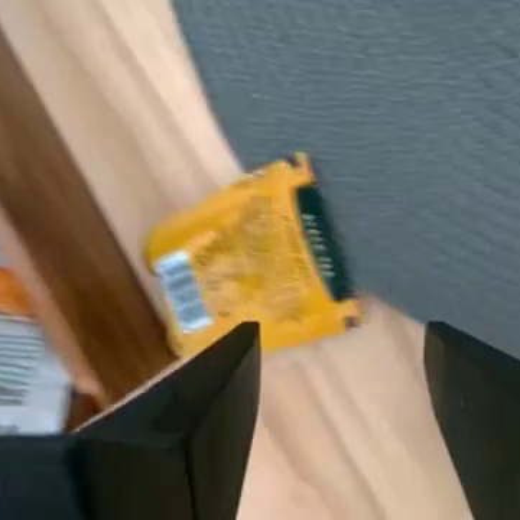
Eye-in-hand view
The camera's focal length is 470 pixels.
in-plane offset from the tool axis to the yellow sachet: 32 mm left; 1 mm up
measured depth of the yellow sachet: 170 mm
